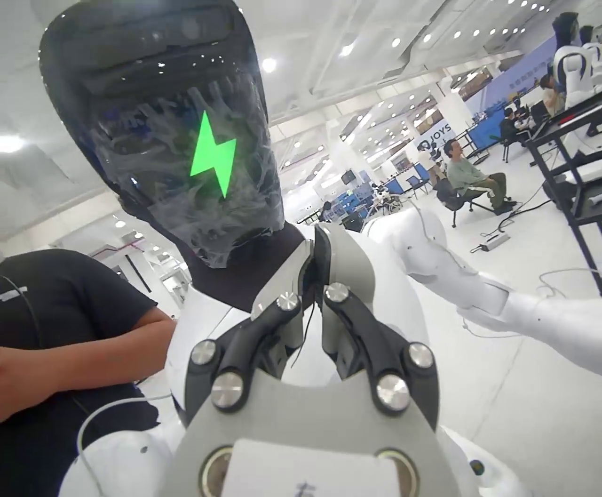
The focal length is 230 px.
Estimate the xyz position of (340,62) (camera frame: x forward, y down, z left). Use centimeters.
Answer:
(504.0, -405.0, -62.8)

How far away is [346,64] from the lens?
203.37 inches

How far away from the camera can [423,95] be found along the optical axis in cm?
685.3

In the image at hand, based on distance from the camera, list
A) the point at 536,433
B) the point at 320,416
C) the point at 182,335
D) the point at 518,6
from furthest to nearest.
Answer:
the point at 518,6 > the point at 536,433 > the point at 182,335 > the point at 320,416

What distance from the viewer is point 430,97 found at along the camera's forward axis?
22.585 feet

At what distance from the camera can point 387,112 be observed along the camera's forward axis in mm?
6892

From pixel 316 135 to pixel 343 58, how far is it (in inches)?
85.63

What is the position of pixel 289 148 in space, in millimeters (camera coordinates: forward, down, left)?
(6693, -2685, 662)

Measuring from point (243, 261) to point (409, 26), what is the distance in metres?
7.068

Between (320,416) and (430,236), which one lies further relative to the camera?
(430,236)

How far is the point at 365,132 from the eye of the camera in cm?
708.0

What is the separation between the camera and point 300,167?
717.2 centimetres

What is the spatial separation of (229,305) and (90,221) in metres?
5.932

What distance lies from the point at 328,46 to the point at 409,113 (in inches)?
147.86

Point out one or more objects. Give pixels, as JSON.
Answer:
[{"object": "thin black zip tie", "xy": [306, 329]}]

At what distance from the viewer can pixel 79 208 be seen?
13.508 feet

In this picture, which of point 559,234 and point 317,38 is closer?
point 559,234

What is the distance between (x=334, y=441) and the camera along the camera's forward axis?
5.2 cm
